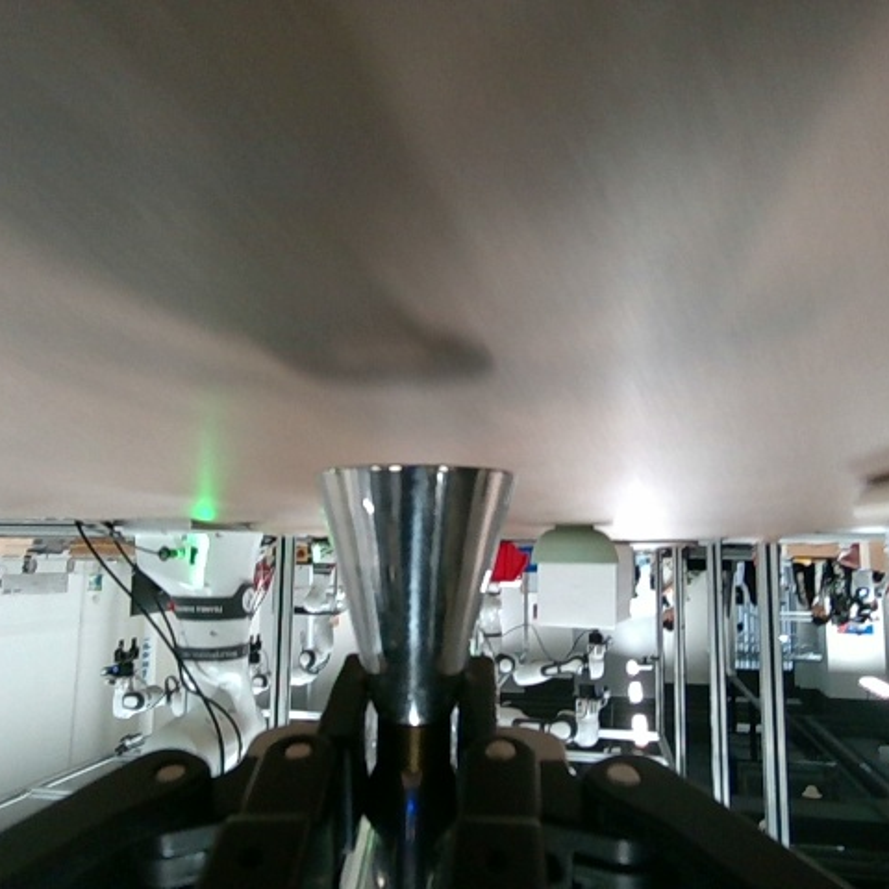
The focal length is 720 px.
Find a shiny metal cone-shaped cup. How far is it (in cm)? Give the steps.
Pixel: (415, 528)
Opposite edges: (416, 467), (416, 725)
Span in the image = 725 - 467 = 258 px
Physical span ≈ 4.8 cm
Distance from the camera = focal length * physical span / span in the image = 720 * 4.8 / 258 = 13.4 cm
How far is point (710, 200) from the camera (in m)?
0.07
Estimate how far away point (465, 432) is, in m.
0.22
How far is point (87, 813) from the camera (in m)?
0.10
